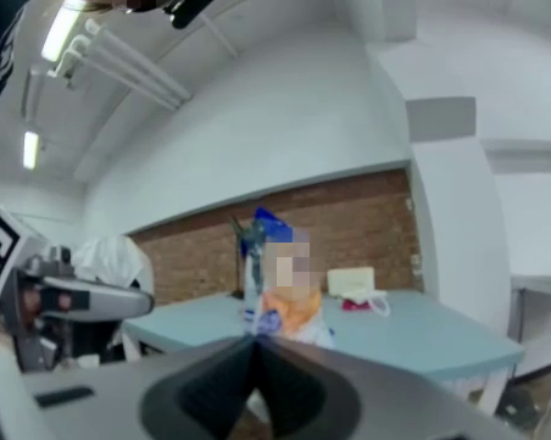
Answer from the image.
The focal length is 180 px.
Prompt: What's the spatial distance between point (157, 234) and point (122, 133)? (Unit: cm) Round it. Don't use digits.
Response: One hundred ninety-eight centimetres.

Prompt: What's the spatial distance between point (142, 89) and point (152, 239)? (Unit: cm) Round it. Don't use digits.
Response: One hundred fifty-nine centimetres.

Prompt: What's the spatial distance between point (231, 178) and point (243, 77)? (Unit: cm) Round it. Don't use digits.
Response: One hundred one centimetres.

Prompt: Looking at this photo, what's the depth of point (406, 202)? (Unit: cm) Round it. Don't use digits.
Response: Ninety-two centimetres.

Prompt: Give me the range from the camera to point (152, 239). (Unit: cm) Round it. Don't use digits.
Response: One hundred seventy-three centimetres.

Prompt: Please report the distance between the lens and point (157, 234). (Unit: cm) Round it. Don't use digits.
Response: One hundred seventy centimetres.

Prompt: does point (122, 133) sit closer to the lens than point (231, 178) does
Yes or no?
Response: No.

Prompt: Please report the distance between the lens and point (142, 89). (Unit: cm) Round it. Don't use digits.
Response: One hundred thirty-nine centimetres.

